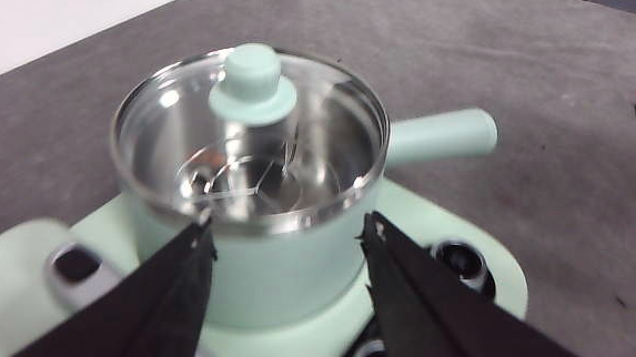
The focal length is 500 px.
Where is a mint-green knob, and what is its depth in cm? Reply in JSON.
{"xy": [252, 97], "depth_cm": 27.3}
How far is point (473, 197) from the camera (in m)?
0.44
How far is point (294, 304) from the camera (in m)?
0.28
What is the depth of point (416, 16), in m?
0.72
